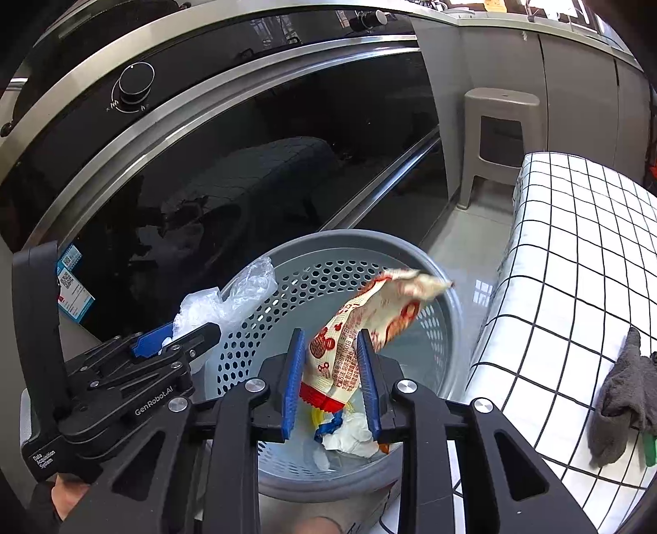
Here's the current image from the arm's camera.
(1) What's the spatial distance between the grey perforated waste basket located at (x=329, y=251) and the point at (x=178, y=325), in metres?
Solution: 0.182
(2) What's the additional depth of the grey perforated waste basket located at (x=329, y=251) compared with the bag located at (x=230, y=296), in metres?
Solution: 0.096
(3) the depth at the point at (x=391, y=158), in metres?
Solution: 0.493
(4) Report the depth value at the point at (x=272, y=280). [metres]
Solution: 0.202
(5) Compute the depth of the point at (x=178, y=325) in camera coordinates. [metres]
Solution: 0.178
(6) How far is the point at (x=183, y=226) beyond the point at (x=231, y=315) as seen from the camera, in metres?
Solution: 0.078
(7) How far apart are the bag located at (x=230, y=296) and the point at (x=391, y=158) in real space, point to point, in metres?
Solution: 0.462
